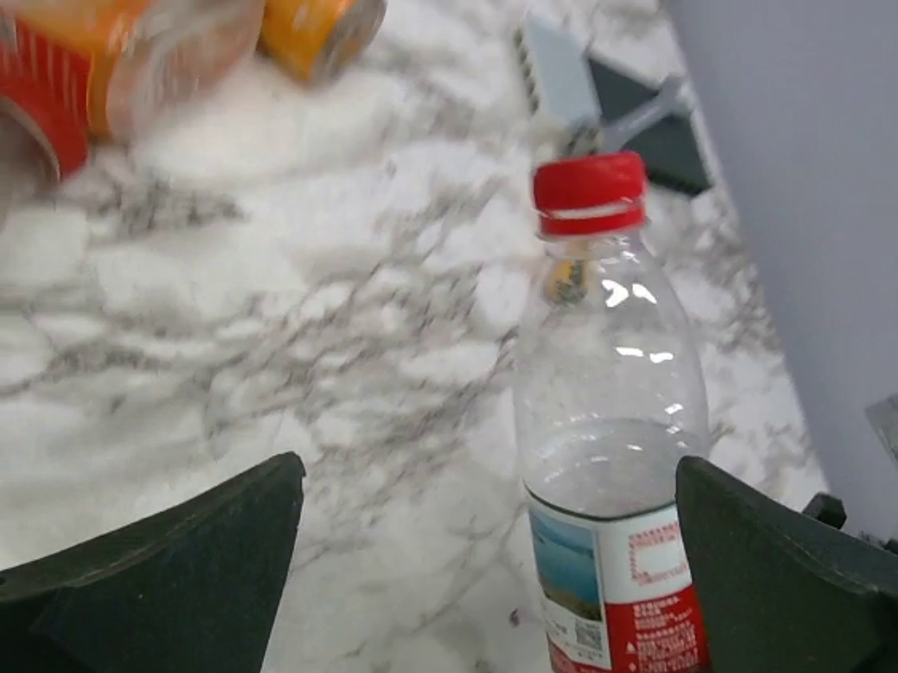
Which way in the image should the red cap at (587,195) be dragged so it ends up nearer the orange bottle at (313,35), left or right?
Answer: left
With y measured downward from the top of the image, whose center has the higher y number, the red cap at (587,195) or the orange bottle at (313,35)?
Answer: the red cap
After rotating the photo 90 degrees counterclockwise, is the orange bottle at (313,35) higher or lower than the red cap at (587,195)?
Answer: lower
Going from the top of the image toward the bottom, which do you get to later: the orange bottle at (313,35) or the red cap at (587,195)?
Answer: the red cap
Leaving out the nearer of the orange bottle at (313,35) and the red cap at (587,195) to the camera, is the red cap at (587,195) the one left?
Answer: no
